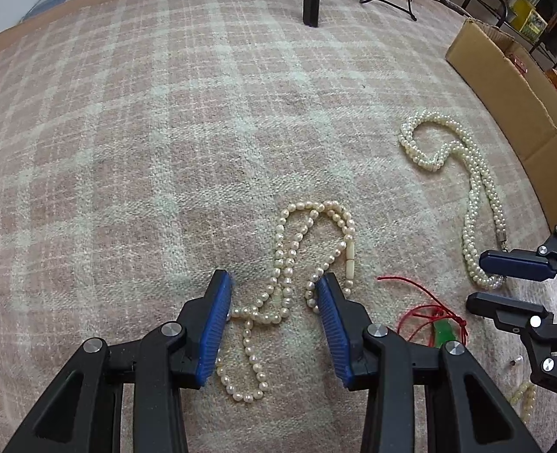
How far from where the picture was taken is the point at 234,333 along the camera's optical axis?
0.365ft

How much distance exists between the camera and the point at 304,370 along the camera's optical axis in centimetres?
11.0

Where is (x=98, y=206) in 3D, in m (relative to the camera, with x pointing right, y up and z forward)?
(-0.094, 0.009, 0.117)

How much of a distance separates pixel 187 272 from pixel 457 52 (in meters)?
0.33

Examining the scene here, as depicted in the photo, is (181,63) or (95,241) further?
(181,63)

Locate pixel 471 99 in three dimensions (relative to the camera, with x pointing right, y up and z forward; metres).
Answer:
(0.199, 0.125, 0.199)

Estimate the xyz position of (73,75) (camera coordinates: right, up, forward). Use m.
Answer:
(-0.163, 0.117, 0.141)

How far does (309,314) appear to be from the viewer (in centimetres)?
11.9

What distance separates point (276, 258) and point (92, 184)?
107 mm

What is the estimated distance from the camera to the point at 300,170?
0.462 ft

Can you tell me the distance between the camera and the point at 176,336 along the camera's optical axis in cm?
7.5

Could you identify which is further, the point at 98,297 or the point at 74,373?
the point at 98,297

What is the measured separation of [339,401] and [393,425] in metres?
0.07

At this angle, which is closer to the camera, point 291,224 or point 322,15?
point 291,224

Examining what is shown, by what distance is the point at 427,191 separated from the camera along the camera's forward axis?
150 millimetres

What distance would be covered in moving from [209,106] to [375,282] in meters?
0.14

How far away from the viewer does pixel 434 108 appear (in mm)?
180

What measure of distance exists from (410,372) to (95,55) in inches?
10.87

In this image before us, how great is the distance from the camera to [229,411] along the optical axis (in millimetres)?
99

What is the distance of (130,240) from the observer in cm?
11.6

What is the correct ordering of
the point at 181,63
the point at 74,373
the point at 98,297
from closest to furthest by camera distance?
the point at 74,373 < the point at 98,297 < the point at 181,63

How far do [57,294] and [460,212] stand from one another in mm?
244

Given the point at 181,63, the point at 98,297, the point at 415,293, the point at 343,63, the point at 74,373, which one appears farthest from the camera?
the point at 343,63
